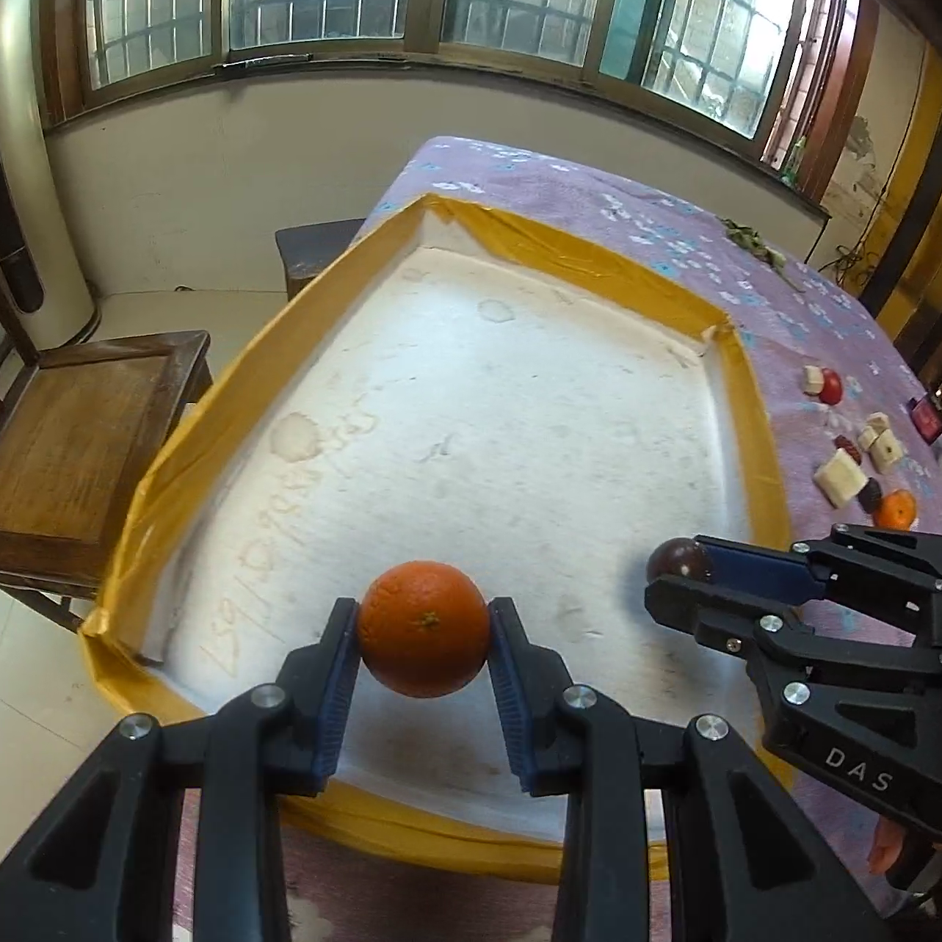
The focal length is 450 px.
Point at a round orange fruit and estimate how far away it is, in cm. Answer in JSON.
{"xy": [424, 628], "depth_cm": 10.0}
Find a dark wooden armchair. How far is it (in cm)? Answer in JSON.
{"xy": [60, 429], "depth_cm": 50.6}
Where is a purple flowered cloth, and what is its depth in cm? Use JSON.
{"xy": [575, 185], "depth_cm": 41.3}
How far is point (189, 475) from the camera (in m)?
0.133
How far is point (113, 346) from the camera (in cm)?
60.1
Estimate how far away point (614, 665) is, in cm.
14.6
